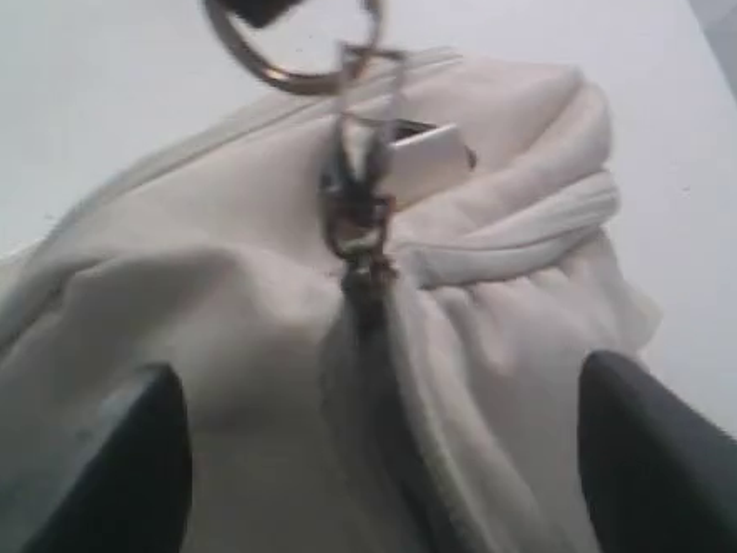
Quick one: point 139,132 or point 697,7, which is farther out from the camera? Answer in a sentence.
Of the pair point 697,7 and point 139,132, the one farther out is point 697,7.
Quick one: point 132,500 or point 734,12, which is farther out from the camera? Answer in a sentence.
Of the pair point 734,12 and point 132,500, the one farther out is point 734,12.
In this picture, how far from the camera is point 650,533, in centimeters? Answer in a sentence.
The camera is separated from point 650,533 by 9.8 cm.
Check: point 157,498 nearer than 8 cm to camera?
No
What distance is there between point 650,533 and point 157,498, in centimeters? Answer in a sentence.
The segment joining point 650,533 and point 157,498 has a length of 6.0 cm.
